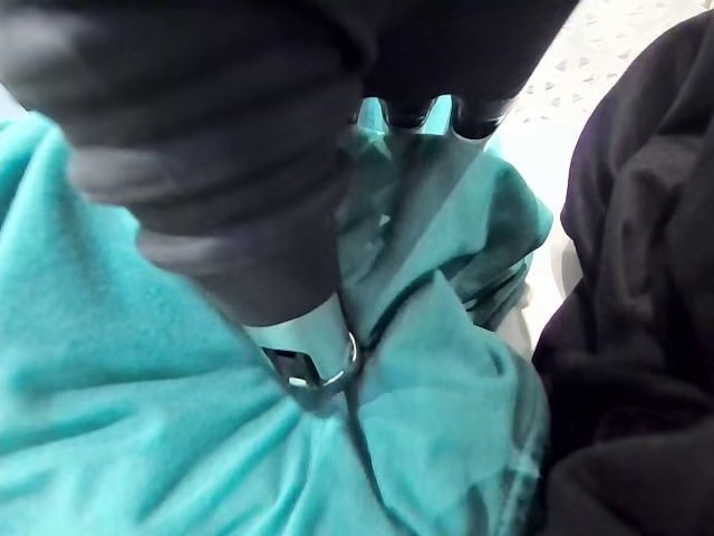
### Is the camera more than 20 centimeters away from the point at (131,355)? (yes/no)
No.

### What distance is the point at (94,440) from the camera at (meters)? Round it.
0.08 meters.

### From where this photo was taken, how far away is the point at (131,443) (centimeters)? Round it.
8 centimeters.

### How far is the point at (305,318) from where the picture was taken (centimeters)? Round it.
8 centimeters.

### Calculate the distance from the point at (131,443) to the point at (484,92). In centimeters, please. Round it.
11 centimeters.

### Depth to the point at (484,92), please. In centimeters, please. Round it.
7 centimeters.

